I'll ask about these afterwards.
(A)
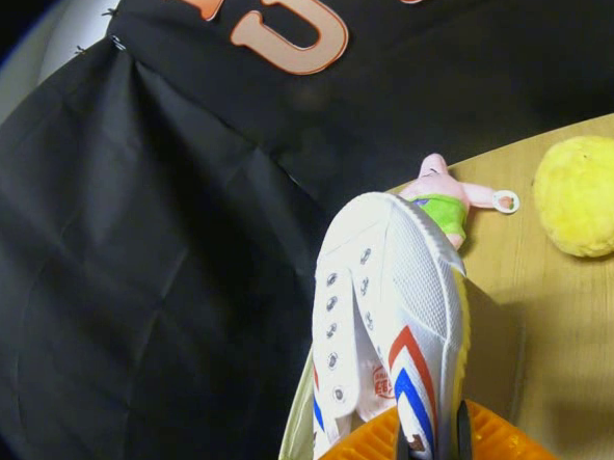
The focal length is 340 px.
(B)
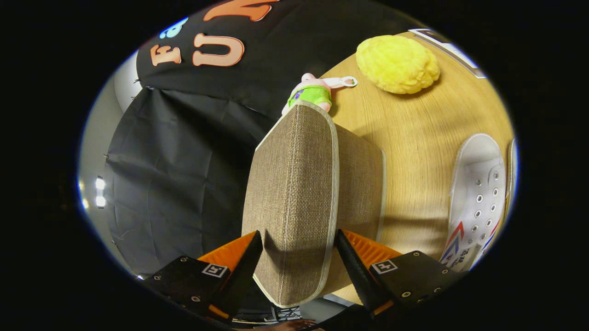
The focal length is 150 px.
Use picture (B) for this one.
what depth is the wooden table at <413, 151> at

The wooden table at <413, 151> sits about 18.5 cm away.

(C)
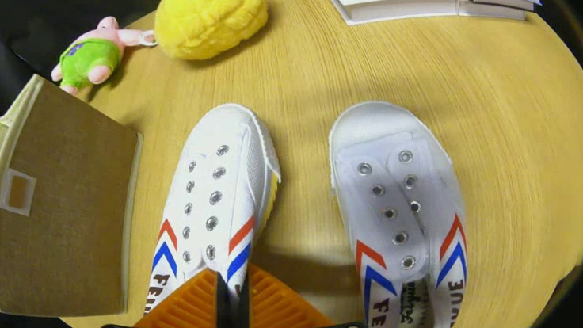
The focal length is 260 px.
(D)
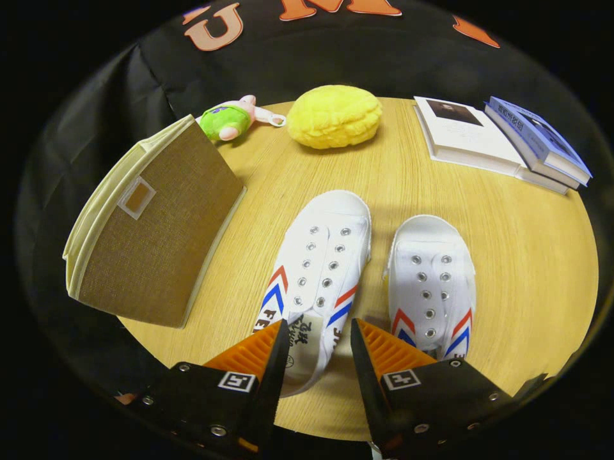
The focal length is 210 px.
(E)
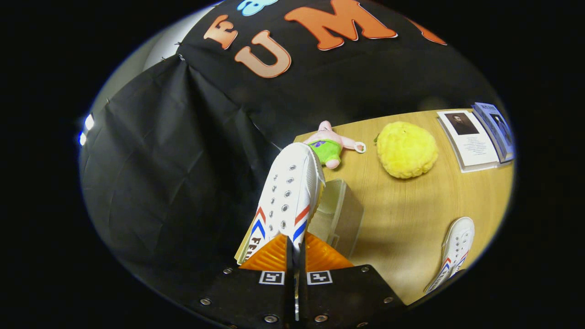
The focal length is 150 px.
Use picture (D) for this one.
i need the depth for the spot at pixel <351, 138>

Depth: 26.8 cm.

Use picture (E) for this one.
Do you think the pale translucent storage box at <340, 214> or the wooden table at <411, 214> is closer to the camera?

It looks like the pale translucent storage box is nearer.

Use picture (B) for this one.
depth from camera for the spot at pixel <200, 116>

Approximately 84.3 cm.

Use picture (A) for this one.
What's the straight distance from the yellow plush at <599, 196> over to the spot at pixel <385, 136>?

It comes to 71.8 cm.

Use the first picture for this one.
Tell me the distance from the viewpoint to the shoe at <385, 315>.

The depth is 12.7 cm.

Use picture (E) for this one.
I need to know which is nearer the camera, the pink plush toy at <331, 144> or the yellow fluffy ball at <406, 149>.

Pretty sure it's the yellow fluffy ball.

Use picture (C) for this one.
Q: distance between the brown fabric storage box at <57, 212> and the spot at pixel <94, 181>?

The distance is about 6.0 cm.

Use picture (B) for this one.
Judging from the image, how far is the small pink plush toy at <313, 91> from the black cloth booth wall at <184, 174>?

It's about 87.9 cm.

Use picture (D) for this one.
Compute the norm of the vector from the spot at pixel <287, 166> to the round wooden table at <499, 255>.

Around 33.8 cm.

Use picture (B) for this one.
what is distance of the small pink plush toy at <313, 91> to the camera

It's roughly 34.1 cm from the lens.

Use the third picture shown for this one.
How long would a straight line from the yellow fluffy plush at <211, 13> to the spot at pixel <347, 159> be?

About 21.0 cm.

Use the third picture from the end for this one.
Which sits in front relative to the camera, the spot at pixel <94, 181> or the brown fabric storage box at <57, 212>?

Pretty sure it's the brown fabric storage box at <57, 212>.

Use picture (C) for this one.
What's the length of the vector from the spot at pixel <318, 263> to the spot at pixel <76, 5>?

Best guess: 99.2 cm.

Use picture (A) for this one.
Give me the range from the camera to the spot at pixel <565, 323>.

Its depth is about 28.6 cm.

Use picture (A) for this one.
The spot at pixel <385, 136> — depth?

I'd estimate 91.2 cm.

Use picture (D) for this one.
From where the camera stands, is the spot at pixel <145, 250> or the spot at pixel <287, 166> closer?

I'd say the spot at pixel <145, 250>.

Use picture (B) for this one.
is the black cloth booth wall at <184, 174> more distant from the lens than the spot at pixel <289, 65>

yep

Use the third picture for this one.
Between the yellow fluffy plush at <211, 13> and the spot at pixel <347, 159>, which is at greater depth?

The yellow fluffy plush at <211, 13> is the farther one.

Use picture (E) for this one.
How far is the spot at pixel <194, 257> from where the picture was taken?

62.9 cm.

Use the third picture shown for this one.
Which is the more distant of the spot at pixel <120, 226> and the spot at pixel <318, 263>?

I'd go with the spot at pixel <120, 226>.

